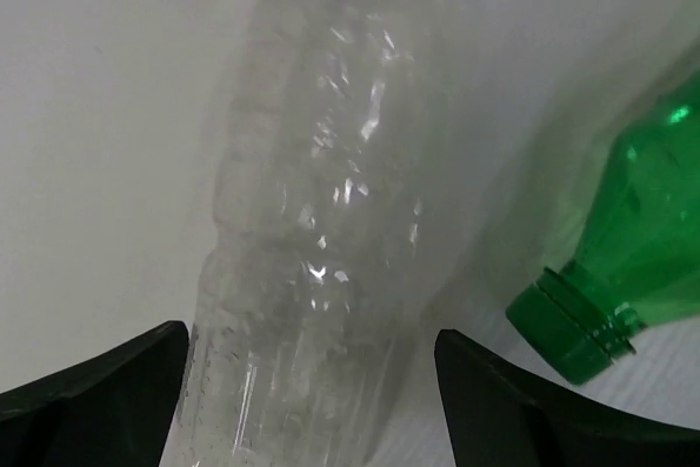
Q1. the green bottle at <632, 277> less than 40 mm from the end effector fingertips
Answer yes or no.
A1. No.

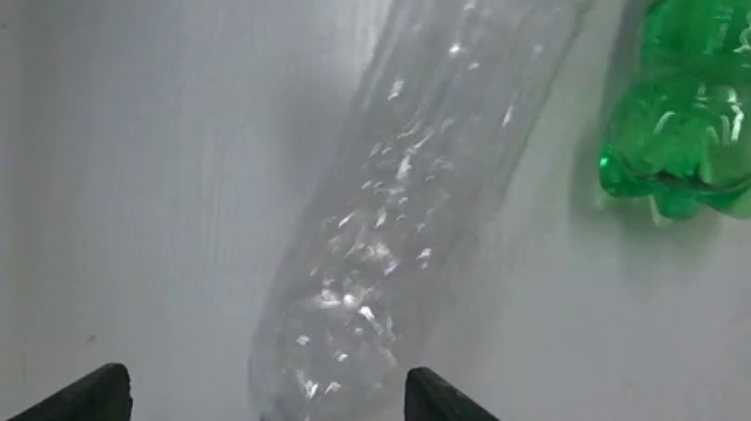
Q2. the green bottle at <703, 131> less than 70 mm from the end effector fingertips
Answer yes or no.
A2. No.

